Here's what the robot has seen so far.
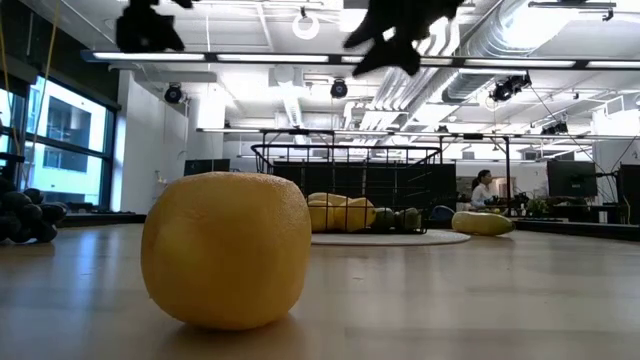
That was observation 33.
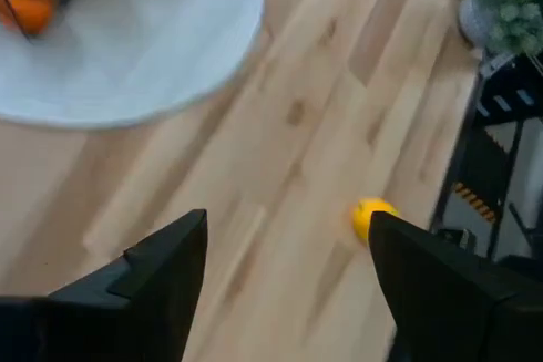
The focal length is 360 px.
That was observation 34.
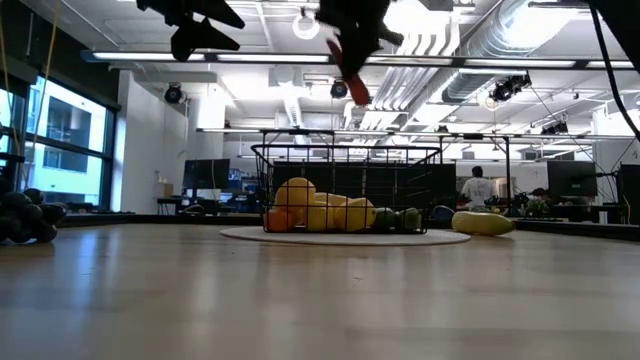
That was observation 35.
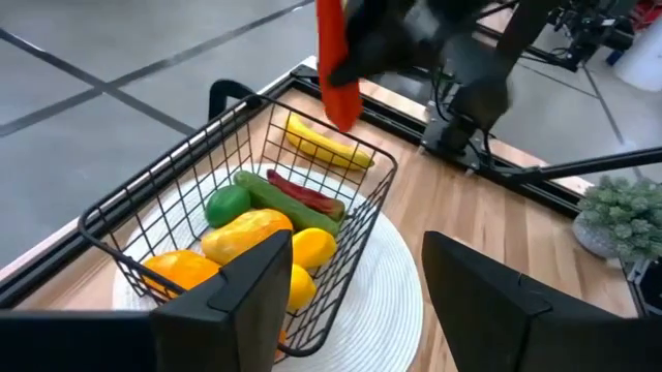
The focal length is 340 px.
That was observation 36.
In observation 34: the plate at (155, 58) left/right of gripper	Left
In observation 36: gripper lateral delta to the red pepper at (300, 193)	6cm left
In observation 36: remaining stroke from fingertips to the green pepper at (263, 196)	31cm
